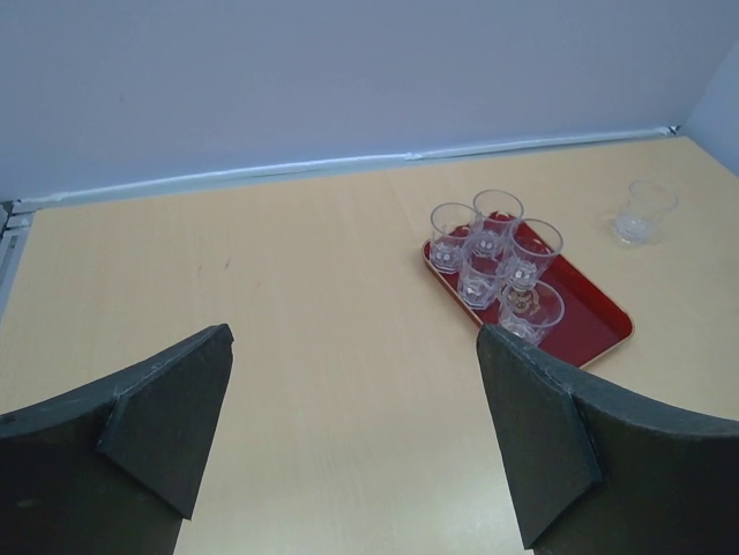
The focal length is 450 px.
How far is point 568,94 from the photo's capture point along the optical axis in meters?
0.75

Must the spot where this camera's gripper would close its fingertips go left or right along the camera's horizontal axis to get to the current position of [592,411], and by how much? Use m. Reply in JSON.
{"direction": "right", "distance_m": 0.044}

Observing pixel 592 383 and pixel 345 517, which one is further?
pixel 345 517

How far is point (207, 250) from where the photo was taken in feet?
1.93

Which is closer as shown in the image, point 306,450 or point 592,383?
point 592,383

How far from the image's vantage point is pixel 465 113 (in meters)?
0.73

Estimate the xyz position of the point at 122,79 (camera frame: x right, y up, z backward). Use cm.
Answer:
(-31.4, 25.7, -56.2)

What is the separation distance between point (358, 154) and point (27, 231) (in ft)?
1.59

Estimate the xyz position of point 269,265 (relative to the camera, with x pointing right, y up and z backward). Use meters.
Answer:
(-0.131, 0.024, -0.576)

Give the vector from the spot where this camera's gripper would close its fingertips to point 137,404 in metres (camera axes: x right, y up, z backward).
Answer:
(-0.042, -0.008, 0.059)

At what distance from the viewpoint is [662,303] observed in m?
0.57

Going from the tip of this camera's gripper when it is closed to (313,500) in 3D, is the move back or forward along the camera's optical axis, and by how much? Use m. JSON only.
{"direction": "forward", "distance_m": 0.251}

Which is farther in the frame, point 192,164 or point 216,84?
point 192,164

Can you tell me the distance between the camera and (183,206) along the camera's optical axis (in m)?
0.64

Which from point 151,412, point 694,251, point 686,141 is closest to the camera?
point 151,412

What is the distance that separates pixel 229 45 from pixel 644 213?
0.61 metres

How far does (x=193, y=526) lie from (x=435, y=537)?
0.683ft

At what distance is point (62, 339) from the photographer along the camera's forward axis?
49.3cm

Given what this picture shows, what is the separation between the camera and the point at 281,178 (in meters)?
0.70

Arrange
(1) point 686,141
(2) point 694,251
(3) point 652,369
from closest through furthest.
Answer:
(3) point 652,369 < (2) point 694,251 < (1) point 686,141

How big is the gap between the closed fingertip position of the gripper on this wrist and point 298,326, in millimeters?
379

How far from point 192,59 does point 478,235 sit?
422 millimetres

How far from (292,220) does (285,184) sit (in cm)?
8.2

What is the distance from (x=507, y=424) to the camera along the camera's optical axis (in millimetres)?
123

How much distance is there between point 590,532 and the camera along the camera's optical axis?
0.258 feet

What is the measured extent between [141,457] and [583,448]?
0.09 metres

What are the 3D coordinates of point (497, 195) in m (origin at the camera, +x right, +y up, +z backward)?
(0.188, 0.133, -0.683)
